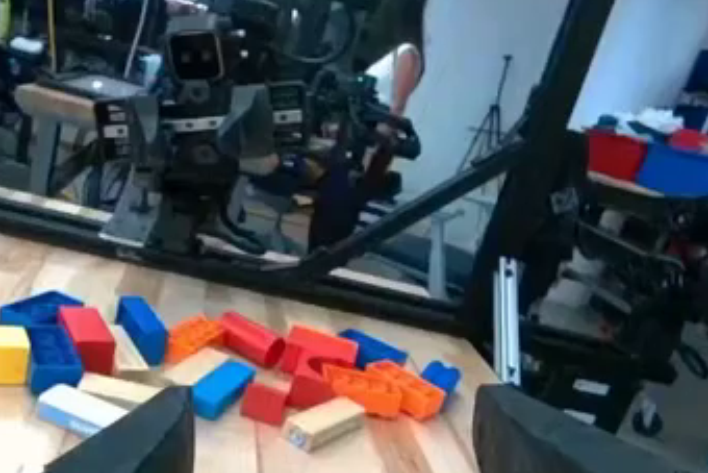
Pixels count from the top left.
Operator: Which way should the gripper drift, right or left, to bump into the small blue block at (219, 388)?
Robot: left
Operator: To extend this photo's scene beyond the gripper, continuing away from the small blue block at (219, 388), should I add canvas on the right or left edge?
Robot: right
